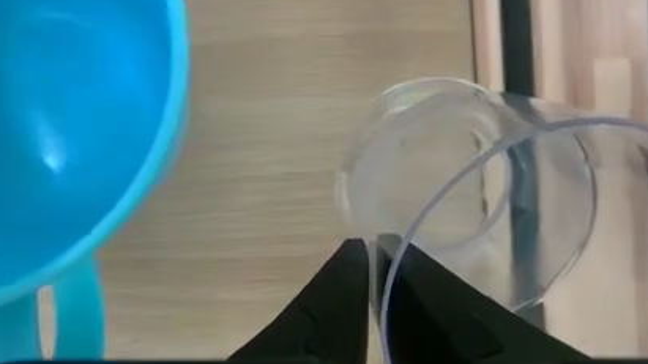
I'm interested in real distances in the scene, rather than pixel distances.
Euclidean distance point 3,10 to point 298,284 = 131 millimetres.
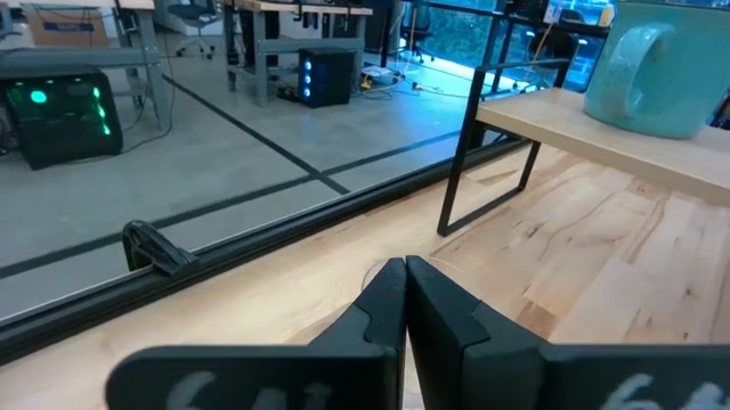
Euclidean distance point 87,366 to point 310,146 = 2531 millimetres.
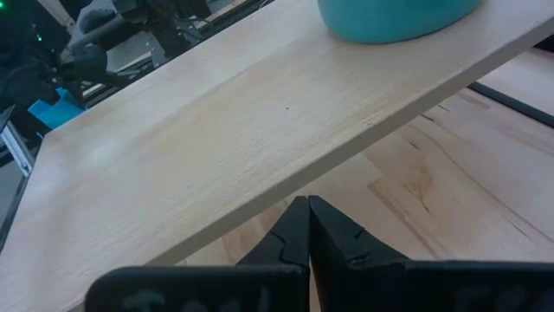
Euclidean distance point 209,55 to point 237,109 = 93 millimetres.
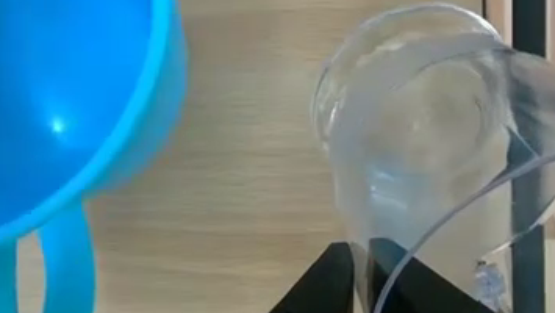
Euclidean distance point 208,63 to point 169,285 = 79 millimetres.
